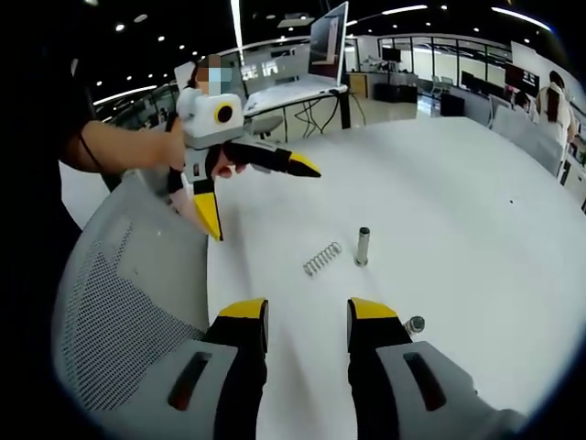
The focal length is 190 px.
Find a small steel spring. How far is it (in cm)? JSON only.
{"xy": [328, 254], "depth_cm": 24.6}
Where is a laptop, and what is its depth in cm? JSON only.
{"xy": [322, 78], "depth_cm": 45.5}
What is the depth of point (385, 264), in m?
0.219
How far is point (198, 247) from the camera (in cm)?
28.4
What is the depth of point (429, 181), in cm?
32.0
